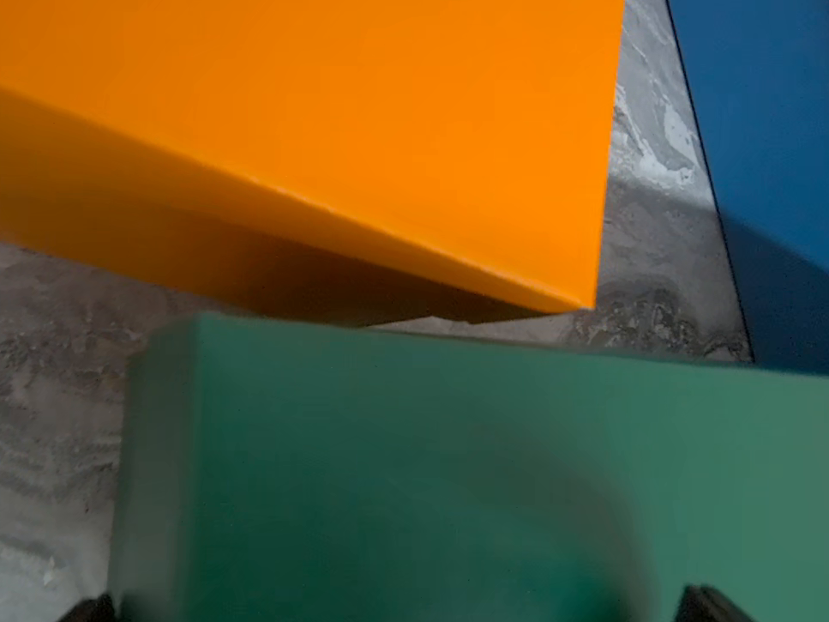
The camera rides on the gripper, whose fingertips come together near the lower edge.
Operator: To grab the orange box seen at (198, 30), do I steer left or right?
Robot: left
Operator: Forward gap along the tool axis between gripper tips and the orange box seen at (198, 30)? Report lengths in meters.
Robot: 0.017 m
